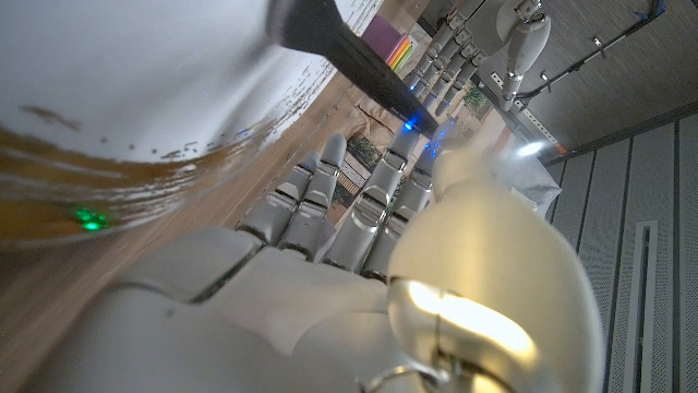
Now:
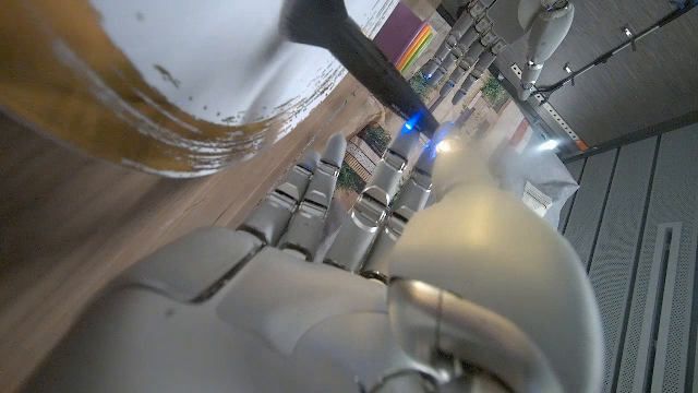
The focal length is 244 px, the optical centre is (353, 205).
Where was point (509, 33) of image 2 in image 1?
[489, 45]
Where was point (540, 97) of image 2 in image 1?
[519, 104]
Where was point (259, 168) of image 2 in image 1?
[230, 193]
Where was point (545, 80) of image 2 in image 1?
[524, 87]
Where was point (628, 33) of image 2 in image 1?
[598, 42]
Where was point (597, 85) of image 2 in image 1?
[572, 91]
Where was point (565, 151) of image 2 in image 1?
[546, 154]
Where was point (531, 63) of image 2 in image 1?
[512, 75]
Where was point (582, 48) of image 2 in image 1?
[556, 56]
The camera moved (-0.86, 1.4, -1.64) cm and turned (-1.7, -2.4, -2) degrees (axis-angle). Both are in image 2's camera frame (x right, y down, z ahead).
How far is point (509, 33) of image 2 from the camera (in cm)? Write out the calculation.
Match in image 1: (489, 45)
Lens distortion: small, but non-square pixels can throw off triangulation
Depth ≈ 34.9 cm
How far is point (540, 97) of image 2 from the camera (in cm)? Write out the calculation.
Match in image 1: (519, 104)
Lens distortion: small, but non-square pixels can throw off triangulation
Depth ≈ 188.2 cm
